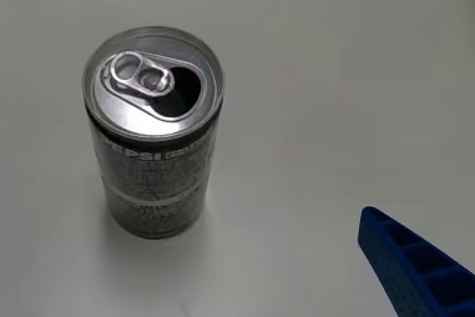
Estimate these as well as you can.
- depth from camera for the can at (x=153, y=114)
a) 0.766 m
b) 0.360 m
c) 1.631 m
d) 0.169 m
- d
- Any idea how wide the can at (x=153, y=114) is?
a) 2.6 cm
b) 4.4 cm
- b
